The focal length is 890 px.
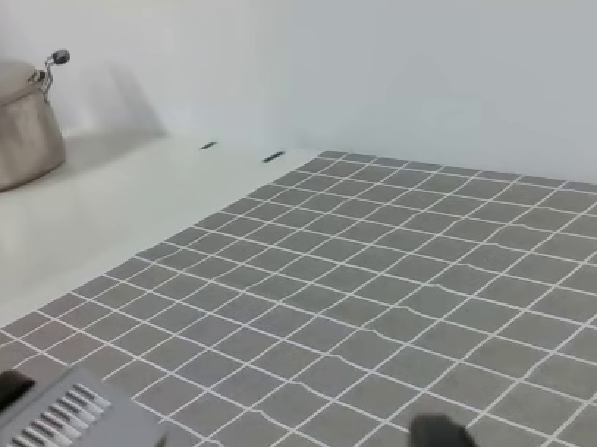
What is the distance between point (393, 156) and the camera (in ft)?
3.29

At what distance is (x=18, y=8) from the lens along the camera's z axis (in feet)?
4.96

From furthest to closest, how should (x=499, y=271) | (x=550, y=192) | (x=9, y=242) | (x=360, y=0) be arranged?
(x=9, y=242), (x=360, y=0), (x=550, y=192), (x=499, y=271)

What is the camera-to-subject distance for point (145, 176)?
1153 mm

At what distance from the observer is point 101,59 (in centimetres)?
138.3

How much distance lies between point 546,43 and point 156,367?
1.451ft

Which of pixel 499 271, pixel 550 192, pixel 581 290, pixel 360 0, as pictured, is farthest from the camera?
pixel 360 0

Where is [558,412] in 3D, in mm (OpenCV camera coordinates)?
(155, 113, 532)

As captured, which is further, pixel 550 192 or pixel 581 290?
pixel 550 192

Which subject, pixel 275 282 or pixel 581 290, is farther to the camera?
pixel 275 282

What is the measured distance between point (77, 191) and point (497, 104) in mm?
558

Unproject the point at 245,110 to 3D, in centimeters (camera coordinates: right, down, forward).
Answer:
(-6.9, -14.6, 117.2)

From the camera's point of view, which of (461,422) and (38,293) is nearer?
(461,422)

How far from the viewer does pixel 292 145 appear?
1128mm

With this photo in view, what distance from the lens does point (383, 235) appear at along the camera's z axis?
0.82m

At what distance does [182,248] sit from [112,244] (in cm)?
9.9

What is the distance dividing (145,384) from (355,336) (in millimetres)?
162

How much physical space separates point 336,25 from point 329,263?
318 mm

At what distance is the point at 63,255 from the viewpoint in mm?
948

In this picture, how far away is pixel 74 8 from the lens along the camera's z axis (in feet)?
4.53

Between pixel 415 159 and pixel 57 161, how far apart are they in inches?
22.42

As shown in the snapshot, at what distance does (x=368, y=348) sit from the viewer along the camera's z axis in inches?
25.32

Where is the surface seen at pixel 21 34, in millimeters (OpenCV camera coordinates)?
(-473, -321, 1549)
